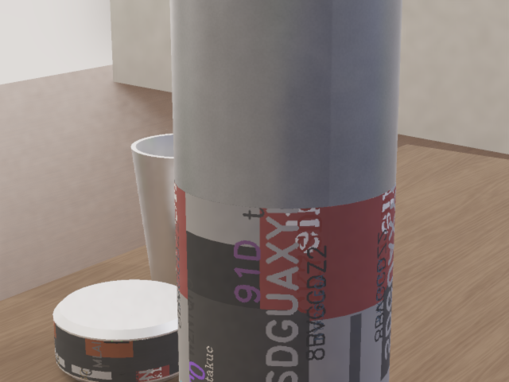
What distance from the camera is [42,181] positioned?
3880 mm

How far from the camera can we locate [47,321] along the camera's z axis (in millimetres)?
662

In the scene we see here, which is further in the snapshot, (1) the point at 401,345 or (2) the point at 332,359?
(1) the point at 401,345

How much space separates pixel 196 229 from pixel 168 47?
5299 millimetres

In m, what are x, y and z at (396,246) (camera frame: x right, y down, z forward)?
(0.111, 0.043, 0.804)

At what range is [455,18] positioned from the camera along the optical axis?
4.313m

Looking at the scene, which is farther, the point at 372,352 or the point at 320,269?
the point at 372,352

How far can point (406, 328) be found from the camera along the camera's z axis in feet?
2.133

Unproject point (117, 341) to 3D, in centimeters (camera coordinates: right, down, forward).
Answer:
(-7.5, 8.2, 56.0)

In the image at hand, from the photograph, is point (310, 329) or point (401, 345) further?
point (401, 345)

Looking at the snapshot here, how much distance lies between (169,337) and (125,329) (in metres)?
0.025

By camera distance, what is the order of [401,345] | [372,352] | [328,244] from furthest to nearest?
1. [401,345]
2. [372,352]
3. [328,244]

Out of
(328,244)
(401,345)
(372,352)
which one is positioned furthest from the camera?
(401,345)

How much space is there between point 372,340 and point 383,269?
2.8cm

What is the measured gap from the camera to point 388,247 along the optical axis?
15.66 inches

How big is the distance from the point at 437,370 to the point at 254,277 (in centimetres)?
25.1

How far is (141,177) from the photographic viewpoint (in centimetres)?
68.5

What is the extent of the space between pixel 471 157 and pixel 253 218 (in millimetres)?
744

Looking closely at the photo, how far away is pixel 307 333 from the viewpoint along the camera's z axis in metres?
0.381

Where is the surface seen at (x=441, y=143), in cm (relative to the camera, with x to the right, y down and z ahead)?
(81.2, -20.5, 445.4)

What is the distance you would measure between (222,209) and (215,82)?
0.047 meters

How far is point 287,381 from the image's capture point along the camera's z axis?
0.385 meters

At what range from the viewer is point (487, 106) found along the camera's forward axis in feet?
14.076
